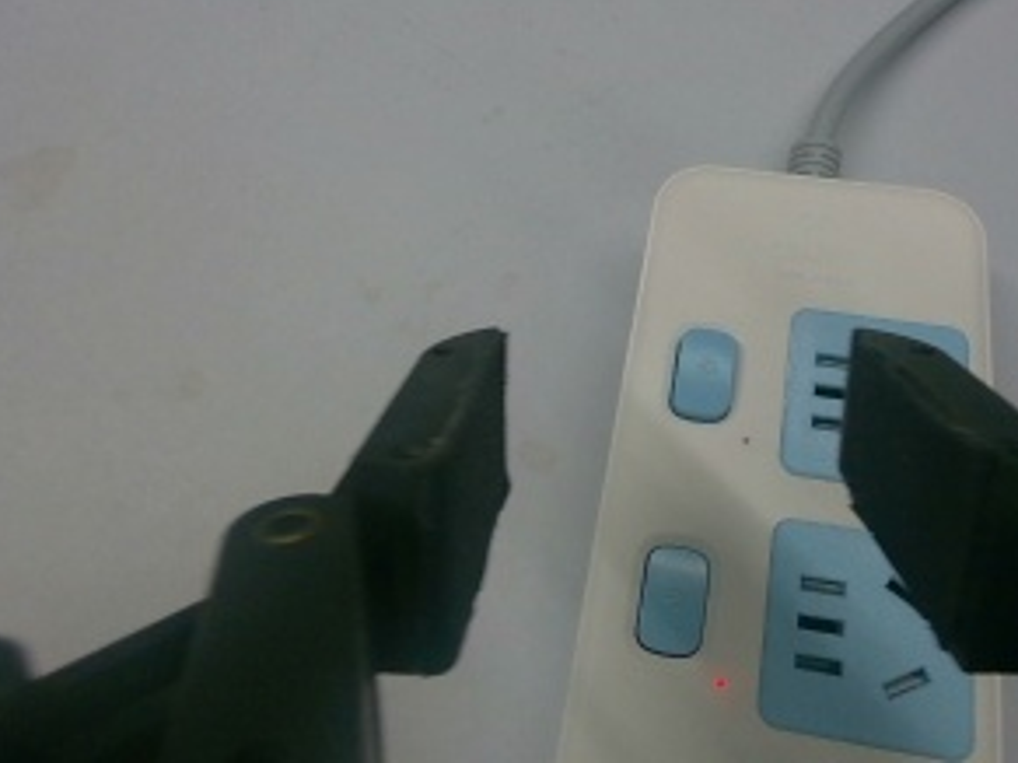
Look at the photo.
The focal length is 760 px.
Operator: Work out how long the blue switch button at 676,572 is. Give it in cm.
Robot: About 1.8 centimeters.
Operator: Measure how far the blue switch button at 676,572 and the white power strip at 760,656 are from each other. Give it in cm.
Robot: About 1.9 centimeters.
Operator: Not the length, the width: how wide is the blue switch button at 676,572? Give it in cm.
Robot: About 1.1 centimeters.
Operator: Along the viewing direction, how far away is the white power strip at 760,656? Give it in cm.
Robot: About 12.7 centimeters.
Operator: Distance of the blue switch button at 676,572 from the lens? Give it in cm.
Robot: About 13.4 centimeters.
